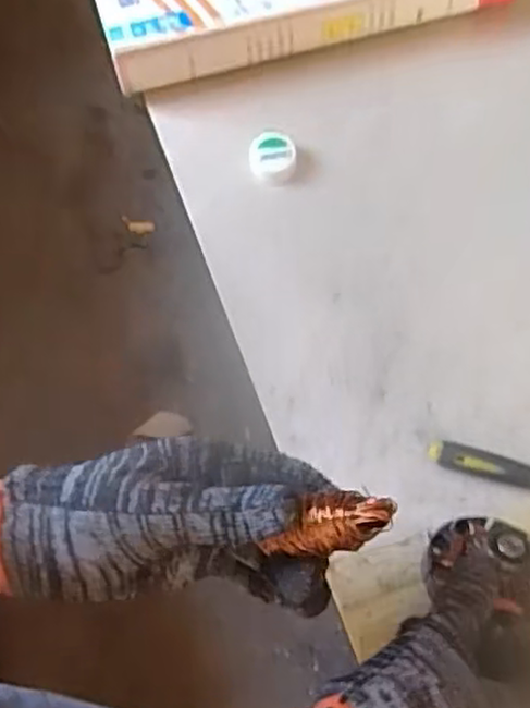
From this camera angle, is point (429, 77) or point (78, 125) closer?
point (429, 77)

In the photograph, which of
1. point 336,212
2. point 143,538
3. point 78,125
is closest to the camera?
point 143,538

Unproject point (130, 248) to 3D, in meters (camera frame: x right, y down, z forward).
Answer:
(-0.176, -0.130, 1.073)

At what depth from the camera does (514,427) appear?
484mm

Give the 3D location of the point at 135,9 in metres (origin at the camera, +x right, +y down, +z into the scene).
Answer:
(-0.094, -0.244, 0.630)

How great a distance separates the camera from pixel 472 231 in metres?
0.55

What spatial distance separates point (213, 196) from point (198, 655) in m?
0.53

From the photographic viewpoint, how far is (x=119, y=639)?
0.86 metres

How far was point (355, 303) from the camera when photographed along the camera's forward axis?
0.53 m

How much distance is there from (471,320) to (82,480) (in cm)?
28.8

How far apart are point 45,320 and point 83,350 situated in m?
0.06

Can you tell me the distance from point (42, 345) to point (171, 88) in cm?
54.8

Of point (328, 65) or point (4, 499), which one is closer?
point (4, 499)

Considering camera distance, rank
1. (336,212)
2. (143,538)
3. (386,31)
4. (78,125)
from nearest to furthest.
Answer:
(143,538) < (336,212) < (386,31) < (78,125)

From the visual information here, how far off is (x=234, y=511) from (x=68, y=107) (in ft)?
3.19

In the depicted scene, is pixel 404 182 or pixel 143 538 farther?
pixel 404 182

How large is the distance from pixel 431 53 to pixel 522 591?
0.40 m

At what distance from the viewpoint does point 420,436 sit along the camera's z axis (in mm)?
489

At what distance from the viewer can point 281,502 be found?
1.045 feet

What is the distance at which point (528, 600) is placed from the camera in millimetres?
402

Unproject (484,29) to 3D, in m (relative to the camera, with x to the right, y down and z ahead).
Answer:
(0.162, -0.231, 0.623)

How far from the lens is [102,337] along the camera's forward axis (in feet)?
3.53

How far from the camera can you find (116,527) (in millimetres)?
319
